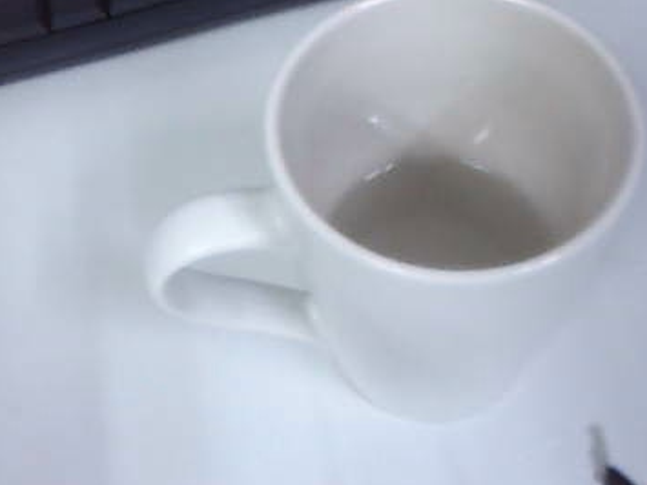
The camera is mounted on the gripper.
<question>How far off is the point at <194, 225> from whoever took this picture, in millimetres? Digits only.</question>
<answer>203</answer>
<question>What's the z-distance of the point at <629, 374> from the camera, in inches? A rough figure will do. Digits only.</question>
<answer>11</answer>
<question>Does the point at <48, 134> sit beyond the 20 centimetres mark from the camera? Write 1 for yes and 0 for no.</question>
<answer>1</answer>
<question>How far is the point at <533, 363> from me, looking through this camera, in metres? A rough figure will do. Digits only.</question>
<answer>0.28</answer>
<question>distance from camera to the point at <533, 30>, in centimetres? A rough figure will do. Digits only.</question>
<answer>20</answer>
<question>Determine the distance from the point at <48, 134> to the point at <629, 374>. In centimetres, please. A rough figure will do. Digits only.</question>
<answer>24</answer>
